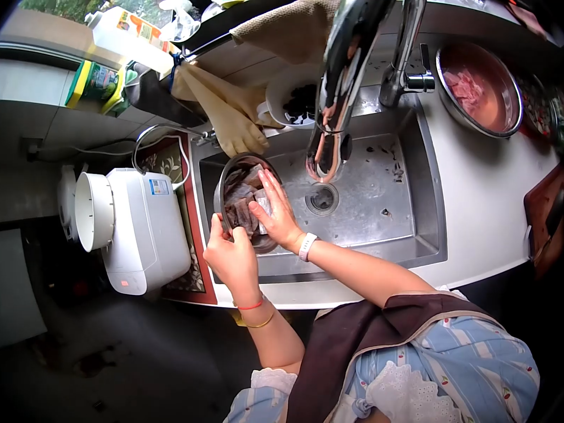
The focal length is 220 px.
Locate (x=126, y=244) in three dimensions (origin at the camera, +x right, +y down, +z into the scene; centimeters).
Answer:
(-38.4, 8.4, 43.3)

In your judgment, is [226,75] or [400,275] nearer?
[400,275]

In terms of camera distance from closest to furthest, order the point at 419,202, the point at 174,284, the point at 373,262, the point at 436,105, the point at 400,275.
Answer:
1. the point at 400,275
2. the point at 373,262
3. the point at 436,105
4. the point at 419,202
5. the point at 174,284

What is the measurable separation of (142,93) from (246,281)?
1.527ft

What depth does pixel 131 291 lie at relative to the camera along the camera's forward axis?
1.490ft

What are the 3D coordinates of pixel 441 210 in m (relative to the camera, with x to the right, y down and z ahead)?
(0.373, -0.003, 0.407)

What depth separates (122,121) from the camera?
0.459 meters

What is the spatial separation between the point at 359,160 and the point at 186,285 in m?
0.709

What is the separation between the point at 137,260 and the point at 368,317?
0.507 meters

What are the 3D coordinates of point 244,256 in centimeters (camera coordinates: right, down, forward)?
(-5.4, 6.4, 30.3)

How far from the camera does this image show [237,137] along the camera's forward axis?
19.61 inches

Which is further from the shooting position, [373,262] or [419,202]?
[419,202]

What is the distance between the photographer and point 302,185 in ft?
2.407

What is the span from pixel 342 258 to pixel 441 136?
0.382 metres

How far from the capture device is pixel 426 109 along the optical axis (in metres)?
0.396

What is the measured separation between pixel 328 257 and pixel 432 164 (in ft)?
1.088

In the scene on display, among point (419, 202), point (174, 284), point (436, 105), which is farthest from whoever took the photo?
point (174, 284)

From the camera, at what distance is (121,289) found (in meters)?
0.479

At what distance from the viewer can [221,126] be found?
1.534 feet

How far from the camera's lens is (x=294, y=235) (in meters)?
0.400

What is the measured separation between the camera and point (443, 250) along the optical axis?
0.412 meters

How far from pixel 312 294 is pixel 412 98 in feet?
2.005
